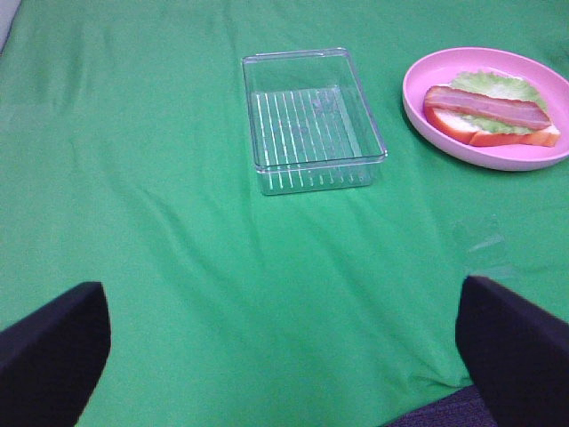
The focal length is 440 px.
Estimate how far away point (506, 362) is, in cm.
9.9
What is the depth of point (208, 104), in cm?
55.6
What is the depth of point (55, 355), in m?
0.094
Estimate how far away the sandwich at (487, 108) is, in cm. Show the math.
Real size ≈ 14.0 cm
Edge pixels: (423, 108), (546, 108)
Apparent size = 546 - 423 = 123 px
Depth = focal length * real size / apparent size = 440 * 14.0 / 123 = 50.1 cm
